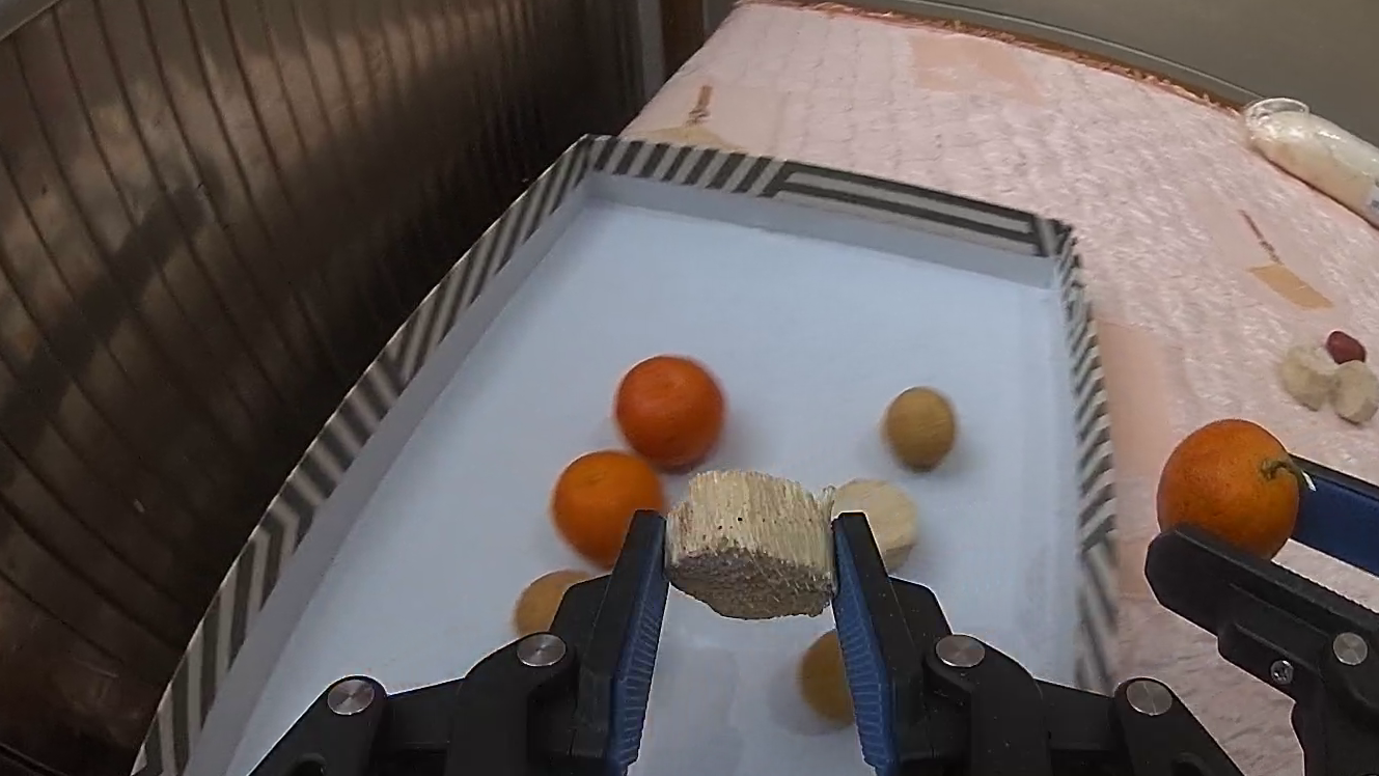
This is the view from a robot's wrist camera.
> Tell me if the pale round fruit at pixel 917,421 is wider than 0.05 metres. Answer in JSON.
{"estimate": false}
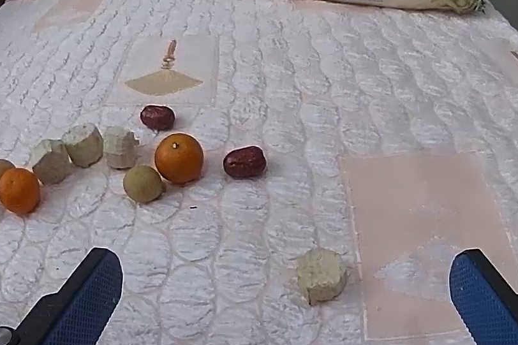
> Tell me if the tangerine at pixel 178,153 is wider than 0.02 metres. Answer in JSON.
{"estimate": true}
